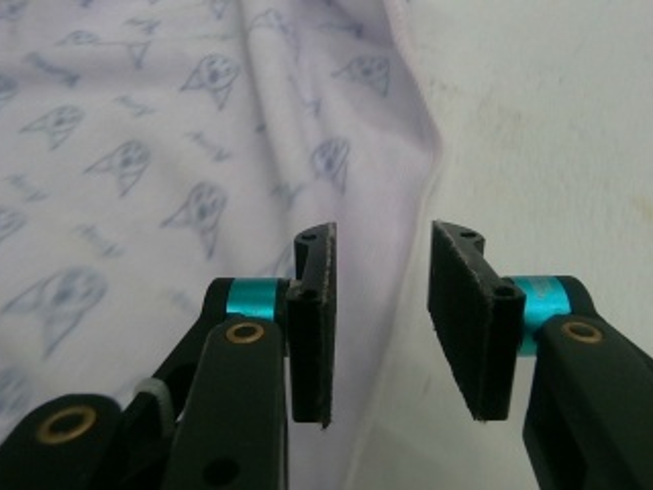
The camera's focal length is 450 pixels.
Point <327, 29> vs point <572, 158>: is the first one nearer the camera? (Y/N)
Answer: N
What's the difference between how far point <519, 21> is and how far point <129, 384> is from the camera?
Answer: Point <519, 21> is farther by 0.071 m.
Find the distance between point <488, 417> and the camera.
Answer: The depth is 0.078 m.
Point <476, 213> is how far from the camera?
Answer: Somewhere near 0.157 m.
